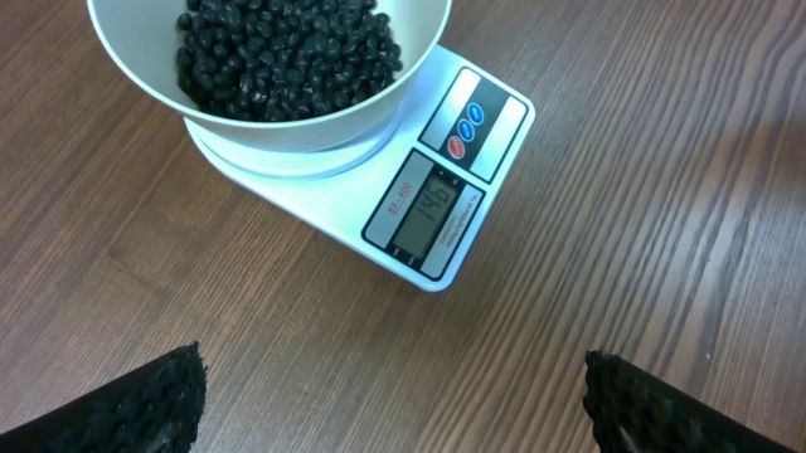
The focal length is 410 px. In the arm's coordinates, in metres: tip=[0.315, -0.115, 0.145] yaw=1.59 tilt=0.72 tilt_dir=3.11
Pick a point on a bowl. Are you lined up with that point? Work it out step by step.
Bowl: at (132, 23)
Where the gripper would land if lowered vertically: (389, 350)
Offset right in the image ≈ -0.127 m
Offset up in the image ≈ 0.152 m
Image right, in the arm's axes = (cos(yaw), sin(yaw)) = (cos(1.59), sin(1.59)) = (-0.019, 1.000)
Image up, in the arm's axes = (-sin(yaw), cos(yaw)) = (-1.000, -0.019)
Move = offset right × image right + offset up × image up = -0.127 × (-0.019, 1.000) + 0.152 × (-1.000, -0.019) = (-0.150, -0.130) m
Target = tip + move = (0.315, -0.115) + (-0.150, -0.130) = (0.165, -0.245) m
Length of the move = √((-0.150)² + (-0.130)²) = 0.198 m
Lined up (within 0.02 m)? 0.198 ≥ 0.02, so no
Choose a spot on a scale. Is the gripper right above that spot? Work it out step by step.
Scale: at (396, 190)
Where the gripper would land if lowered vertically: (389, 350)
Offset right in the image ≈ 0.002 m
Offset up in the image ≈ 0.095 m
Image right, in the arm's axes = (cos(yaw), sin(yaw)) = (cos(1.59), sin(1.59)) = (-0.019, 1.000)
Image up, in the arm's axes = (-sin(yaw), cos(yaw)) = (-1.000, -0.019)
Move = offset right × image right + offset up × image up = 0.002 × (-0.019, 1.000) + 0.095 × (-1.000, -0.019) = (-0.095, 0.000) m
Target = tip + move = (0.315, -0.115) + (-0.095, 0.000) = (0.220, -0.115) m
Length of the move = √((-0.095)² + 0.000²) = 0.095 m
Lined up (within 0.02 m)? 0.095 ≥ 0.02, so no
